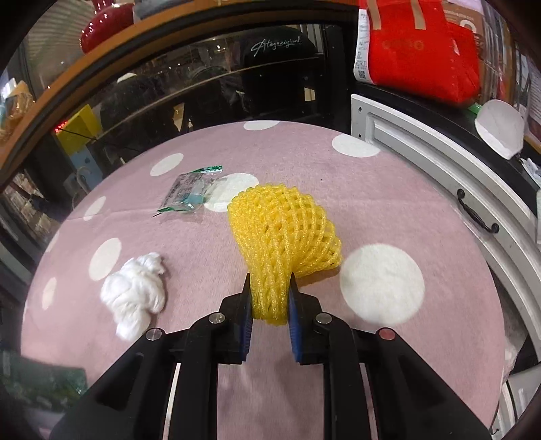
How far is the point at x=211, y=309 located from the point at x=137, y=163, in mm? Digits only.
405

distance the point at x=381, y=125 and the point at x=403, y=210
Measure in mm. Digits only.
328

Tell me which of the point at x=211, y=309 and the point at x=372, y=62 is more distant from the lens.
point at x=372, y=62

How far off is the point at x=137, y=163 from whoever took this picture, in mm? Digits only.
383

distance camera the point at x=381, y=125
Measure in mm. Digits only.
386

At what distance from the camera does the point at x=267, y=287 appear, in mm? Digits only.
98

Please estimate how far the point at x=152, y=312 lies from the point at x=372, y=62. Measure in mm. Digits only.
573

In this picture, how far from the camera is the point at x=152, y=312, in mm? Digits only.
145

